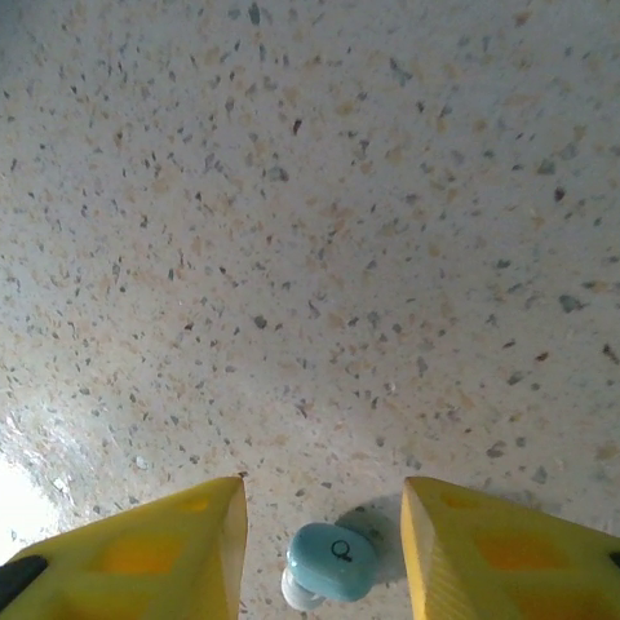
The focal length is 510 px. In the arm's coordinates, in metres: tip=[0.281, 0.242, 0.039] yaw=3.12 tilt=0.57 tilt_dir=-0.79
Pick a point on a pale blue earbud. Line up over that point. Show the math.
Pale blue earbud: pixel (333, 562)
Where the gripper would land: (373, 452)
Error right in the picture ≈ -0.007 m
Error up in the picture ≈ -0.023 m
Picture right, in the arm's axes = (cos(yaw), sin(yaw)) = (cos(3.12), sin(3.12)) = (-1.000, 0.022)
Picture up, in the arm's axes = (-sin(yaw), cos(yaw)) = (-0.022, -1.000)
Move = error right · picture right + error up · picture up = -0.007 · (-1.000, 0.022) + (-0.023) · (-0.022, -1.000) = (0.008, 0.023) m
New position = tip + move = (0.281, 0.242) + (0.008, 0.023) = (0.289, 0.265) m
Length of the move = √(0.008² + 0.023²) = 0.024 m
Lined up already (within 0.02 m)? 0.024 ≥ 0.02, so no
